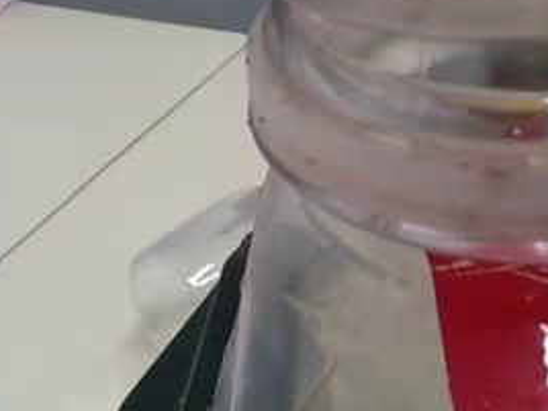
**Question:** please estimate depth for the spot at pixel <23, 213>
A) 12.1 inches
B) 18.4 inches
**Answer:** B

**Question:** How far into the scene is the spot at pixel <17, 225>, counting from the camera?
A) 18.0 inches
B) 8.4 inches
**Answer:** A

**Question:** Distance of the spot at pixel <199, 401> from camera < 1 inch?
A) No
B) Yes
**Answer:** A

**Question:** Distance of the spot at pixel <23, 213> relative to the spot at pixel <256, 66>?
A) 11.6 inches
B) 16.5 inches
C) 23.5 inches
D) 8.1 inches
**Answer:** B

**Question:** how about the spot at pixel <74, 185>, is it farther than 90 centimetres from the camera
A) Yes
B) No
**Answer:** B

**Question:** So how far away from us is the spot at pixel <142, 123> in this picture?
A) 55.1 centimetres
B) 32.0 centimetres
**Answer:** A

